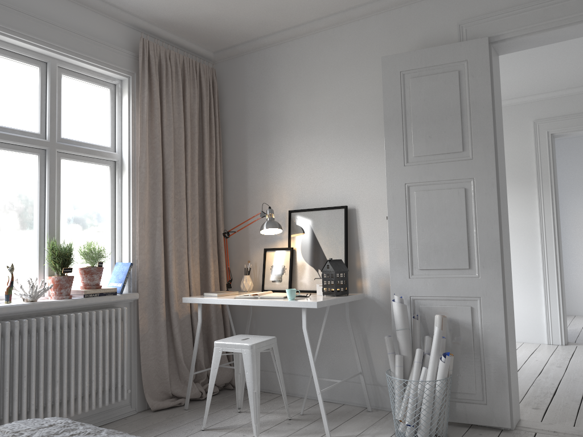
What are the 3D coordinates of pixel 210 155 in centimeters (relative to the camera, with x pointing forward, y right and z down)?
(415, -67, -50)

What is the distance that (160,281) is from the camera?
3557mm

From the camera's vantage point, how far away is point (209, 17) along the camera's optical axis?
367cm

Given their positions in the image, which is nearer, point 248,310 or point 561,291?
point 248,310

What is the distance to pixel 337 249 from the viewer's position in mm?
3564

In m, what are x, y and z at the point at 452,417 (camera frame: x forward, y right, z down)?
(3.04, 0.97, 1.21)

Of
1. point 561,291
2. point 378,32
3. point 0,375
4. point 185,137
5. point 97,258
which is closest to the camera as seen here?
point 0,375

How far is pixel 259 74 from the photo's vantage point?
4.11 meters

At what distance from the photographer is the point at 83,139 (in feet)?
11.2

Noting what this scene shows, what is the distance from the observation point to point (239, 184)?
164 inches

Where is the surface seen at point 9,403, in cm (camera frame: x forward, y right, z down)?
(270, -151, 100)

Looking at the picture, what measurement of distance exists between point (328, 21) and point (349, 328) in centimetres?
221

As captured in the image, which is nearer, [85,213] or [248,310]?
[85,213]

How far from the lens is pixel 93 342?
10.2 ft

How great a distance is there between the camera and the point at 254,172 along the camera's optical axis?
4090mm

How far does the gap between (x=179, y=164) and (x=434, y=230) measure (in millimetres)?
1923

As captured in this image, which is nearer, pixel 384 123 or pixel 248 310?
pixel 384 123

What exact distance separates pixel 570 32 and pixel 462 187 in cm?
109

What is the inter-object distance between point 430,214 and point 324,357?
1.30 meters

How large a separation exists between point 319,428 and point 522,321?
361 cm

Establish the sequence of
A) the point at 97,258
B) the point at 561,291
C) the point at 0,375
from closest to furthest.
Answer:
the point at 0,375 < the point at 97,258 < the point at 561,291

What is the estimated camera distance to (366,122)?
3.56 m

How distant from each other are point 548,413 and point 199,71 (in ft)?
11.6
